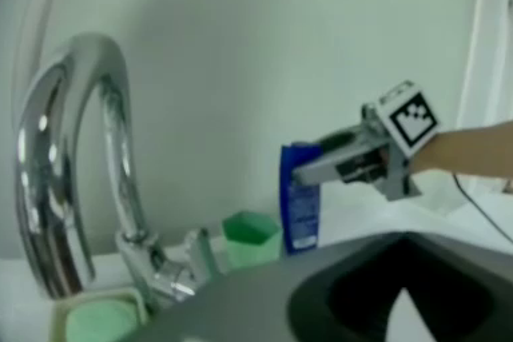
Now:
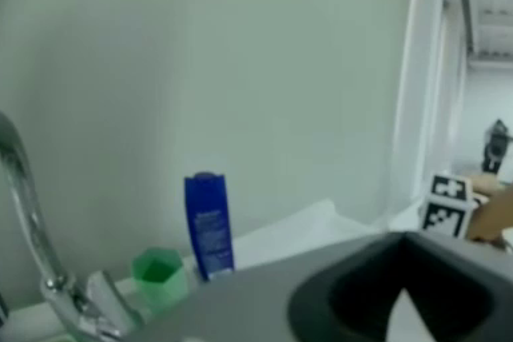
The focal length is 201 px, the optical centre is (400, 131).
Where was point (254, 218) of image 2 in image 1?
[326, 196]
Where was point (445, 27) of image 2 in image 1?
[509, 26]
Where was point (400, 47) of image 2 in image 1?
[466, 45]
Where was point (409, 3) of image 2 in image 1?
[475, 1]
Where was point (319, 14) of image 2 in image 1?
[397, 9]
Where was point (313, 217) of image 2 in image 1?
[385, 200]
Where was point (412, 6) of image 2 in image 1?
[477, 4]
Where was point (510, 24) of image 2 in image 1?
out of view
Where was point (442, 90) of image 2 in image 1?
[503, 91]
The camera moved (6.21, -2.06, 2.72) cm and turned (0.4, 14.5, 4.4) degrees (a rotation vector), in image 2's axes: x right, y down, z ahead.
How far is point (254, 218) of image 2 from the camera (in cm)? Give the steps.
Same point in image 1: (326, 196)
Lens distortion: too large to triangulate
Depth ≈ 43.4 cm
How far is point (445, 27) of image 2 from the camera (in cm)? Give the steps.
Same point in image 1: (509, 26)
Lens distortion: too large to triangulate
Depth ≈ 210.5 cm
